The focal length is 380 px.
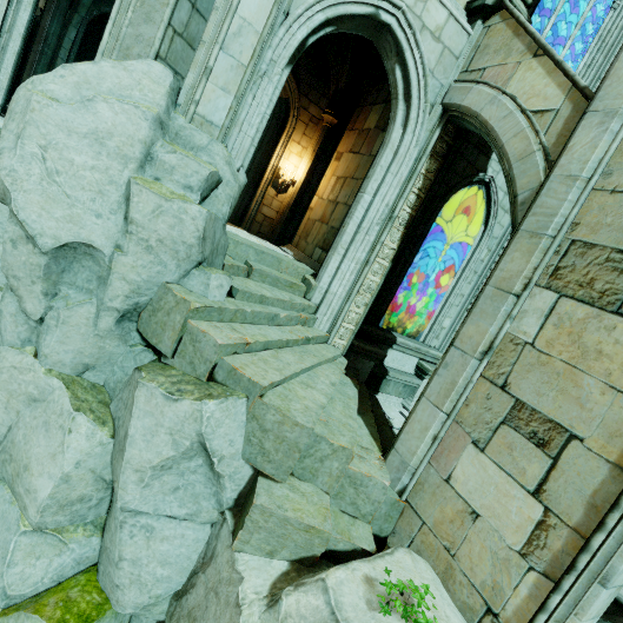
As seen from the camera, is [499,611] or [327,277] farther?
[327,277]

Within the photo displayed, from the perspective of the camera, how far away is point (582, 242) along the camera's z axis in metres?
4.43

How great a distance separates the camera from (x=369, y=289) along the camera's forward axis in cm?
805

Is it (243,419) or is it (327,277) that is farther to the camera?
(327,277)

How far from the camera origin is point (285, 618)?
12.5 ft

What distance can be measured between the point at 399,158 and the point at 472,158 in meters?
2.37

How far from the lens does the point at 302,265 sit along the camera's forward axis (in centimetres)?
875

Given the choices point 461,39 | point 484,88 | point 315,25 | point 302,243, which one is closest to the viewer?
point 315,25

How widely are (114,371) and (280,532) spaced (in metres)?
3.31

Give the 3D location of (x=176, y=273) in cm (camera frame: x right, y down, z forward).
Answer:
(-194, -55, 540)

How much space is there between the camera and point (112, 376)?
18.7ft

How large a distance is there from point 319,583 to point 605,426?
3298mm

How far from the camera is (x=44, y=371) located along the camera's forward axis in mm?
5213

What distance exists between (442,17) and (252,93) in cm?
392

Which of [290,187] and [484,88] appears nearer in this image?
[484,88]

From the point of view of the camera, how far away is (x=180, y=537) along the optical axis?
508 cm

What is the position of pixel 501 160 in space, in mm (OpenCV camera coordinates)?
(2988, -2383, 5857)

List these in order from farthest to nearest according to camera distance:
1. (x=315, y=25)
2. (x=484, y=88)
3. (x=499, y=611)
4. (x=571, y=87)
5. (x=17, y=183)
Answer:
(x=484, y=88), (x=315, y=25), (x=571, y=87), (x=17, y=183), (x=499, y=611)

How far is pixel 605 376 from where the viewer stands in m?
3.88

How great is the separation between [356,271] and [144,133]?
4.61 m

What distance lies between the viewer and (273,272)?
305 inches

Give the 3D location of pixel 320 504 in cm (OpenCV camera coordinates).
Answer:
(12, 248, 493)

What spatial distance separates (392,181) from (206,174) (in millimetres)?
3905
